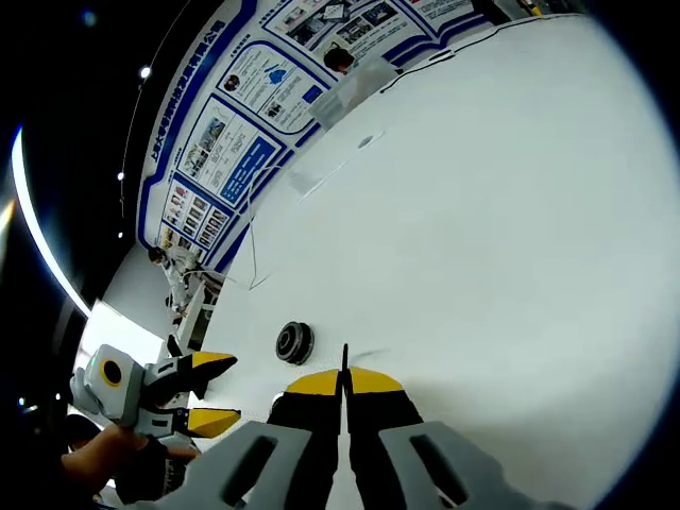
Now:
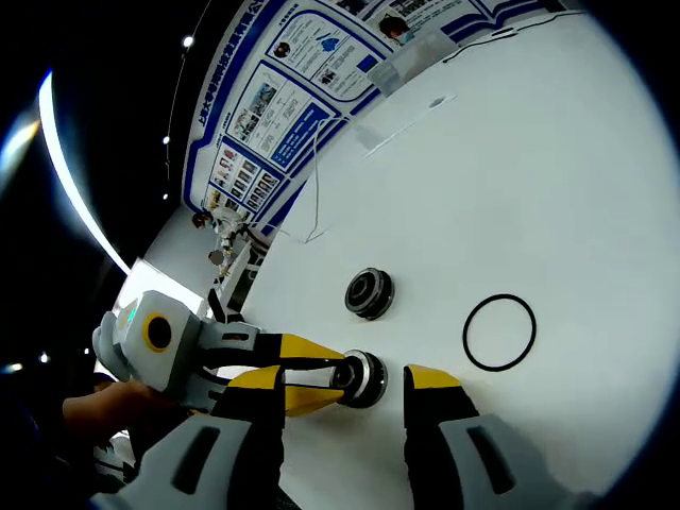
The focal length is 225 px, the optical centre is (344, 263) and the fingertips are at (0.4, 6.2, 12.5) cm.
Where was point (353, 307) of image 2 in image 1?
[281, 356]
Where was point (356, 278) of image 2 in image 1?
[282, 331]
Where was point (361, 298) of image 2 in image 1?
[287, 348]
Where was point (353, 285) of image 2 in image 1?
[280, 337]
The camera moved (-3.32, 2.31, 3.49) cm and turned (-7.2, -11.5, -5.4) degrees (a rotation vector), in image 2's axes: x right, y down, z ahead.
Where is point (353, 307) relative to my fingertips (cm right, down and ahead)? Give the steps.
Same point in image 1: (281, 356)
Lens distortion: too large to triangulate
Depth by eye ≈ 18.1 cm
Right of the camera = (x - centre x) × depth / focal length = (353 - 344) × 18.1 / 225 = 0.7 cm
Down from the camera = (y - centre y) × depth / focal length = (307 - 263) × 18.1 / 225 = 3.5 cm
From the fingertips = (right, down, depth) - fingertips = (0.7, 3.5, 18.1) - (0.4, 6.2, 12.5) = (0.3, -2.7, 5.6) cm
Between the fingers? no
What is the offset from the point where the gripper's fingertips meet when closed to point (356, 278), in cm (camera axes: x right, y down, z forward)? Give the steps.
Same point in image 1: (282, 331)
Lens distortion: too large to triangulate
Depth by eye ≈ 19.8 cm
Right of the camera = (x - centre x) × depth / focal length = (356 - 344) × 19.8 / 225 = 1.1 cm
Down from the camera = (y - centre y) × depth / focal length = (278 - 263) × 19.8 / 225 = 1.3 cm
From the fingertips = (right, down, depth) - fingertips = (1.1, 1.3, 19.8) - (0.4, 6.2, 12.5) = (0.7, -4.9, 7.3) cm
Between the fingers? no
